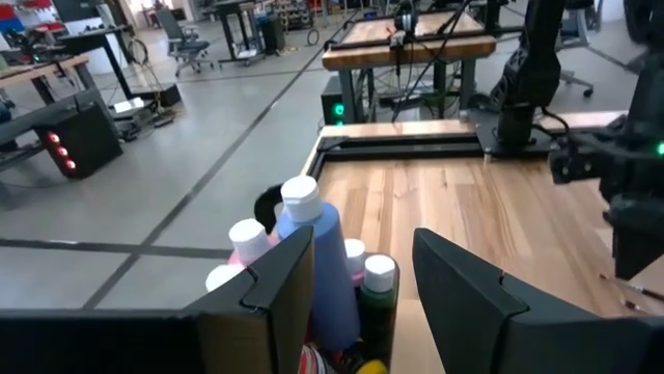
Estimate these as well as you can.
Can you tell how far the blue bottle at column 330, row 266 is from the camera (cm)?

About 26 centimetres

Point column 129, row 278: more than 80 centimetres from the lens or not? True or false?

True

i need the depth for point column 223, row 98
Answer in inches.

About 165 inches

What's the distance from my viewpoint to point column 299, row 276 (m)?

About 0.08 metres

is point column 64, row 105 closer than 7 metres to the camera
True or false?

True

